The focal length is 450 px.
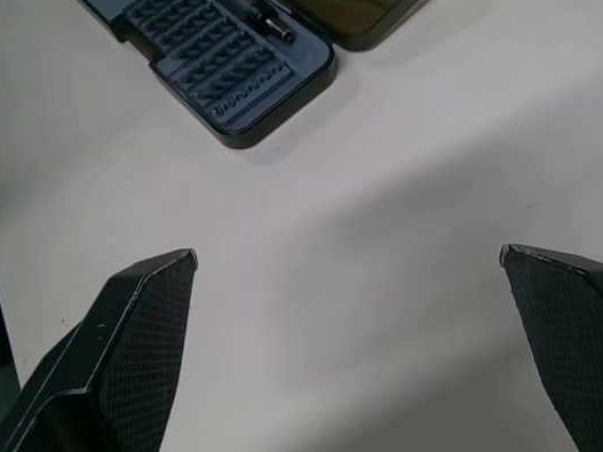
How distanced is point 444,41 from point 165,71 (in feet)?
0.519

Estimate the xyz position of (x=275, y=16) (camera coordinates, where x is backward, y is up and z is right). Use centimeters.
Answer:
(-25.6, 11.8, -1.5)

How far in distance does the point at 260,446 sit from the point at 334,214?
0.355 ft

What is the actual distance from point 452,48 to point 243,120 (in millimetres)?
123

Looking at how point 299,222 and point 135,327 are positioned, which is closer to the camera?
point 135,327

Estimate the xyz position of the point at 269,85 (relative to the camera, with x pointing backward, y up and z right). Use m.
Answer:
(-0.242, 0.075, -0.017)

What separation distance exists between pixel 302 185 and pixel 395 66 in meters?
0.088

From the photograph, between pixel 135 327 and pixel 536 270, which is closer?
pixel 135 327

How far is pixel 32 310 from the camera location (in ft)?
0.733

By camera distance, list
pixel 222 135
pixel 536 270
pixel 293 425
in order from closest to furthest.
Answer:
1. pixel 536 270
2. pixel 293 425
3. pixel 222 135

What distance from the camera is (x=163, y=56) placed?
0.859ft

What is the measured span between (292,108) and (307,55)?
0.030m

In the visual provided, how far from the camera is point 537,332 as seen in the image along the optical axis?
90 mm

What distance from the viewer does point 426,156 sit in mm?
226

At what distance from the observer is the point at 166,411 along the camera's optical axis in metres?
0.079

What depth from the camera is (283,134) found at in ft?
0.803

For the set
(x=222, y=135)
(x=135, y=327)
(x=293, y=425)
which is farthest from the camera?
(x=222, y=135)

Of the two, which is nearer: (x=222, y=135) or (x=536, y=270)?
(x=536, y=270)

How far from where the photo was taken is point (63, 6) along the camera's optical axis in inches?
12.01

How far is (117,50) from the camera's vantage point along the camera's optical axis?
0.280 metres

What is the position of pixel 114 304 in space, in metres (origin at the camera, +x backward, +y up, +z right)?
(-0.069, -0.012, -0.029)

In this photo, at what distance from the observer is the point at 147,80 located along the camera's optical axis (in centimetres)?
26.8

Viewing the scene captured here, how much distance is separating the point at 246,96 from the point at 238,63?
0.023m
